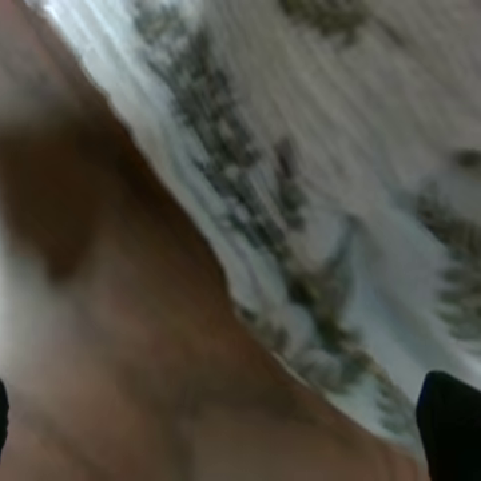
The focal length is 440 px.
**Question:** is the gripper right of the thin fabric at pixel <381, 138>
Options: Yes | No
**Answer:** No

**Question:** wrist cam: the thin fabric at pixel <381, 138> above or below the jaws' center line, how far
Options: up 5 cm | down 5 cm
**Answer:** up 5 cm

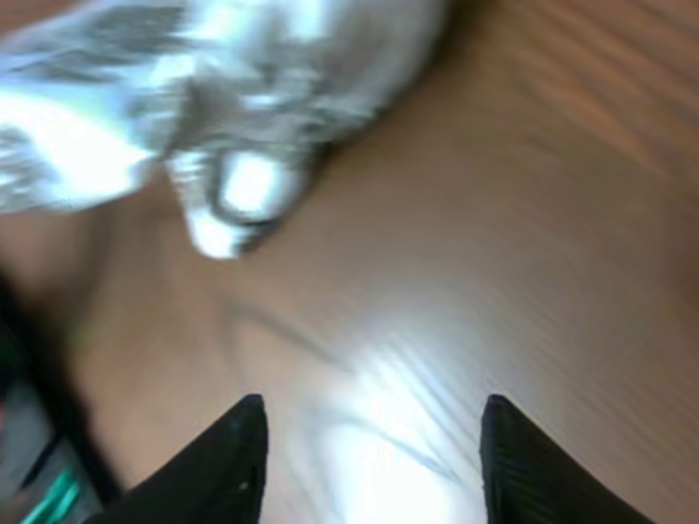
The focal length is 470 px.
**Question:** is the gripper right of the thin fabric at pixel <211, 88>
Options: No | Yes
**Answer:** Yes

**Question:** wrist cam: the thin fabric at pixel <211, 88> above or below the jaws' center line, how far
Options: up 5 cm | down 5 cm
**Answer:** up 5 cm

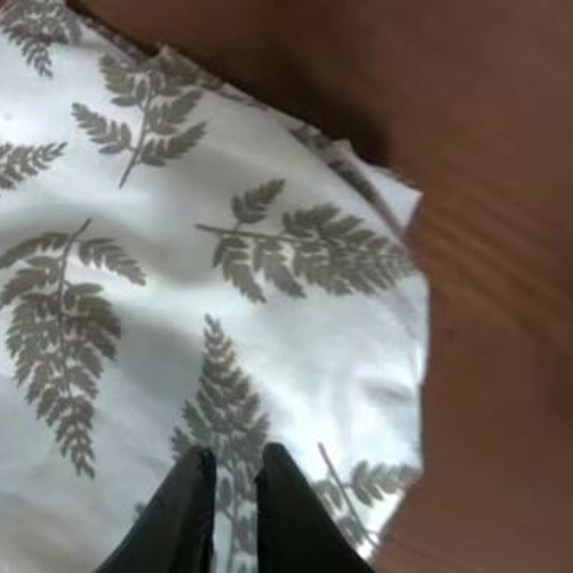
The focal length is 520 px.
**Question:** is the gripper right of the thin fabric at pixel <121, 288>
Options: No | Yes
**Answer:** Yes

